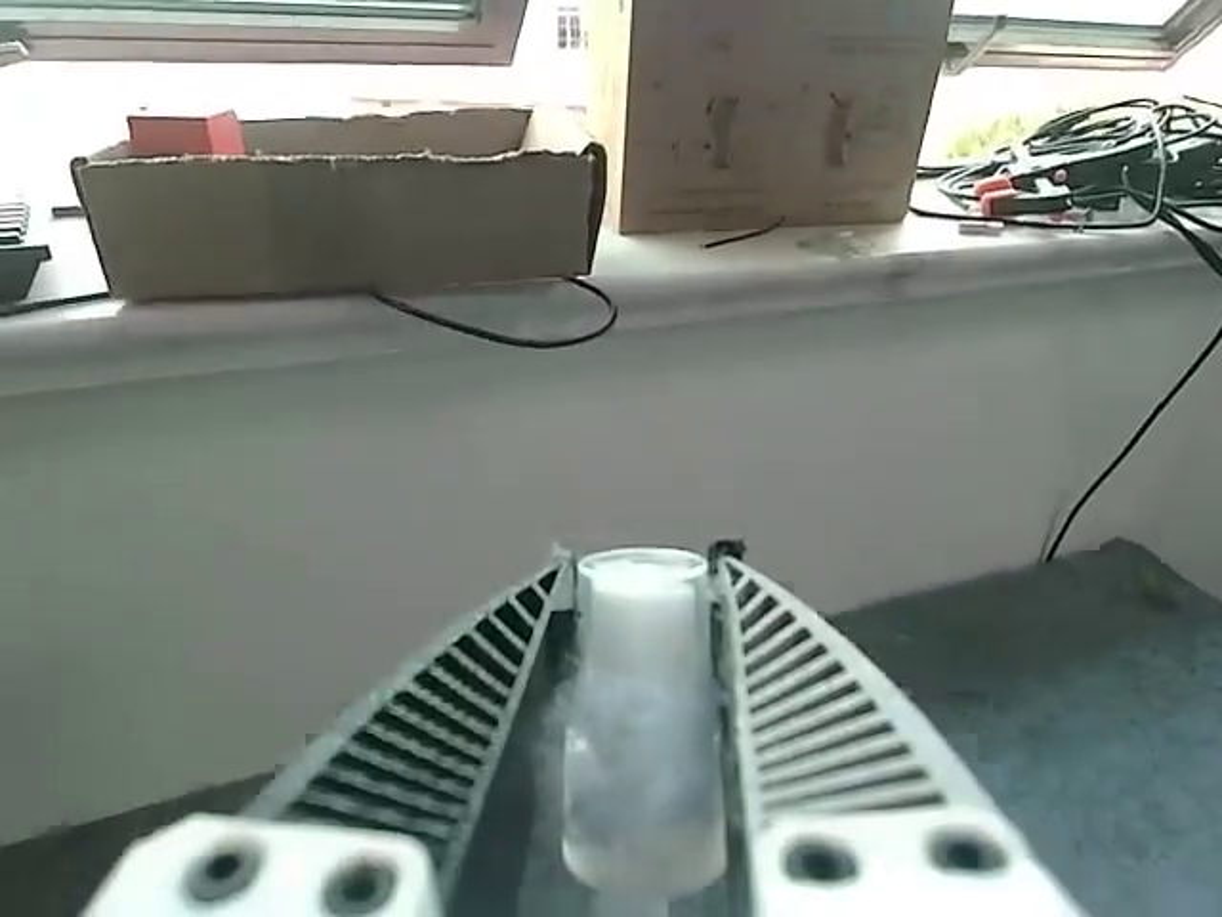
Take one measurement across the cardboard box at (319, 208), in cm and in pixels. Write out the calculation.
True size: about 18.3 cm
Endpoints: (89, 222), (604, 191)
Size in pixels = sqrt((604 - 89)^2 + (222 - 191)^2) = 516 px
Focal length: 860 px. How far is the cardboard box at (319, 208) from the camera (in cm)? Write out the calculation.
Depth = focal length * true size / size in pixels = 860 * 18.3 / 516 = 30.5 cm
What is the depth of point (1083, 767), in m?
0.479
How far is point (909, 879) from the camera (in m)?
0.071
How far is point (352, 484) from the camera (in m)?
0.407
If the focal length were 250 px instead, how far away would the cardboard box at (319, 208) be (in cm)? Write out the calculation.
Depth = focal length * true size / size in pixels = 250 * 18.3 / 516 = 8.9 cm
